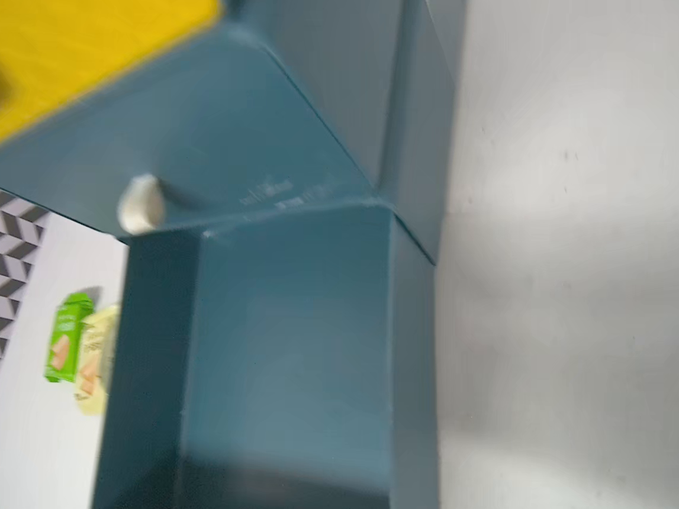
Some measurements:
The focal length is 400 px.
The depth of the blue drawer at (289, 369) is 21.3 centimetres.
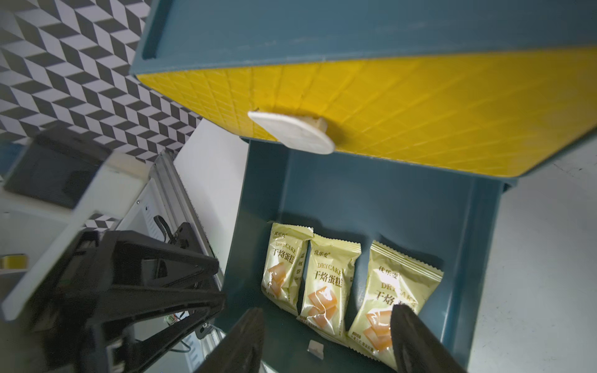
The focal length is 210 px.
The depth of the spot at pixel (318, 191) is 22.8 centimetres.
